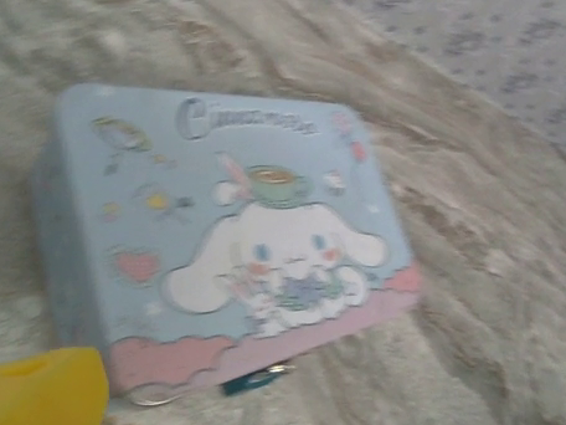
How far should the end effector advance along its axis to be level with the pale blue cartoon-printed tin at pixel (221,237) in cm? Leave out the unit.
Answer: 11.0
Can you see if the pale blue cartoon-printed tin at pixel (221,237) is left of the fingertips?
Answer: yes
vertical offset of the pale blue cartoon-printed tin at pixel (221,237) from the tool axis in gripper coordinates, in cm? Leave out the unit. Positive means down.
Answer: 3.6
